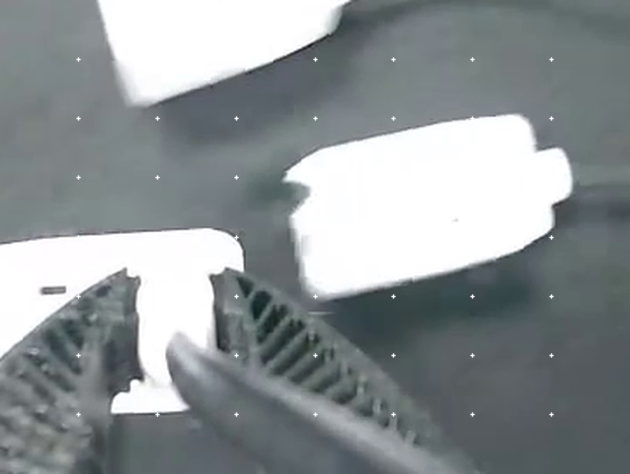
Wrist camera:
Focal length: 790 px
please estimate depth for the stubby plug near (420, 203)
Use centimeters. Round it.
17 centimetres

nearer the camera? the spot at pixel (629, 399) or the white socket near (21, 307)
the white socket near (21, 307)

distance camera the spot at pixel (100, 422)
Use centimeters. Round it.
10 centimetres

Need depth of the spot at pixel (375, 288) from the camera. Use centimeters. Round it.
19 centimetres

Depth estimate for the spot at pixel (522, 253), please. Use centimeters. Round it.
19 centimetres

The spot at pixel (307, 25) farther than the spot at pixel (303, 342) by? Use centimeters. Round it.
7 centimetres

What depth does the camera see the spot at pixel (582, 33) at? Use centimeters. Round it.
20 centimetres

